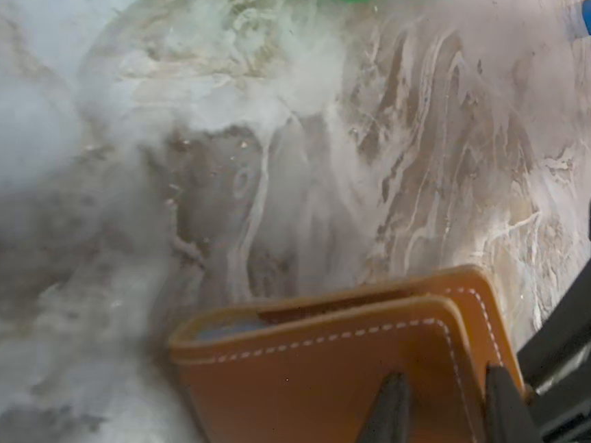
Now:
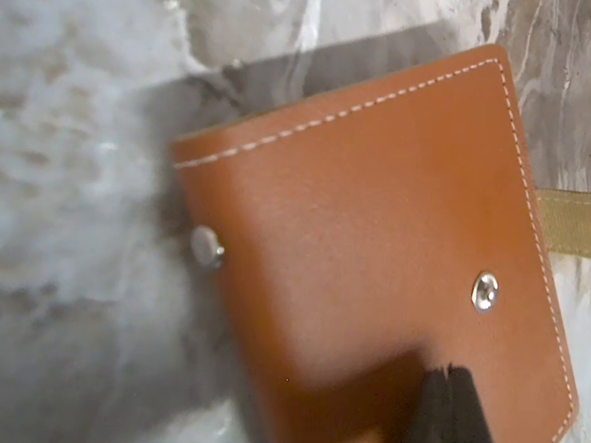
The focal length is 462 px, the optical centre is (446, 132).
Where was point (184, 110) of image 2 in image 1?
[168, 274]
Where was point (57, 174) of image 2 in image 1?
[82, 325]
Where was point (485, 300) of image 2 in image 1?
hidden
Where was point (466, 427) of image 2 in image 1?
moved
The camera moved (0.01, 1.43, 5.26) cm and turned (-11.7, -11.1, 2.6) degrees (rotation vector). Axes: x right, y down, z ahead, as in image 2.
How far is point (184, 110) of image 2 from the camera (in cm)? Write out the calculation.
Same point in image 1: (168, 274)
Lens distortion: small, but non-square pixels can throw off triangulation
Depth by eye ≈ 7.9 cm
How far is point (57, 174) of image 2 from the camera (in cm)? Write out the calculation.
Same point in image 1: (82, 325)
Lens distortion: small, but non-square pixels can throw off triangulation
Depth by eye ≈ 6.7 cm
